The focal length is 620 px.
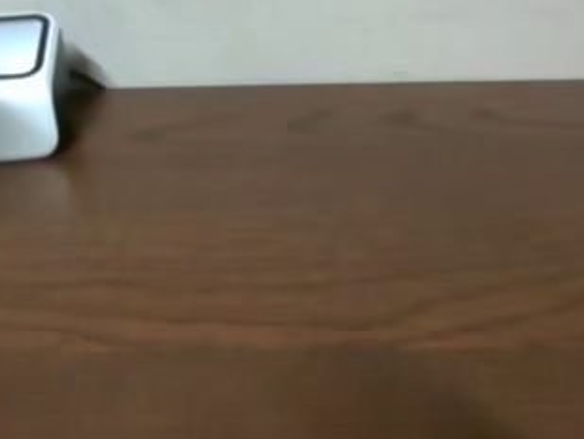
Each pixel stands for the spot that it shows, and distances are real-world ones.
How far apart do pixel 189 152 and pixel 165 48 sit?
0.15 m

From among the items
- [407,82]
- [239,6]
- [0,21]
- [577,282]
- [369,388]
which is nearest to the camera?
[369,388]

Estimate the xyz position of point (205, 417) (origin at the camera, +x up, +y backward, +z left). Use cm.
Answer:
(-9.1, -28.7, 4.0)

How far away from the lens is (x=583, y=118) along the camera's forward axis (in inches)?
21.07

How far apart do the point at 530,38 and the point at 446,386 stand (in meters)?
0.41

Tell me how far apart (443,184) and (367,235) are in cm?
8.8

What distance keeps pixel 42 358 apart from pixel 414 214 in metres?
0.25

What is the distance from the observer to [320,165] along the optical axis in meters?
0.47

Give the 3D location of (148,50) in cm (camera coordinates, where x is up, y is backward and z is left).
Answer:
(16.6, -59.0, 14.0)

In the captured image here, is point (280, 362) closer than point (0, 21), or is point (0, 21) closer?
point (280, 362)

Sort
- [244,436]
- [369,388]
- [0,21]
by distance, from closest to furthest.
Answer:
[244,436] → [369,388] → [0,21]

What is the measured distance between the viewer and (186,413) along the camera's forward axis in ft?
0.95

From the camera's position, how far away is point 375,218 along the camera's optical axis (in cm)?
41.5

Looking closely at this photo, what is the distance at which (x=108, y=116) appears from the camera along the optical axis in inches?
21.93

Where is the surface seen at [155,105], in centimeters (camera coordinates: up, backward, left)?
(10.9, -57.5, 12.9)

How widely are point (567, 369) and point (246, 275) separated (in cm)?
17.9

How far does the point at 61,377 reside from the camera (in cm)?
30.7

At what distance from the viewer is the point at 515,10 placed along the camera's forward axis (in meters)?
0.57

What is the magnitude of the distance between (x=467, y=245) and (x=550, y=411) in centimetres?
12.5

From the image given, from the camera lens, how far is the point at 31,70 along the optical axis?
47.4 cm

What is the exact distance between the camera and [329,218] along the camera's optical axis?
416mm

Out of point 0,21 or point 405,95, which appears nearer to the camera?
point 0,21

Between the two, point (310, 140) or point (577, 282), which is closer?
point (577, 282)
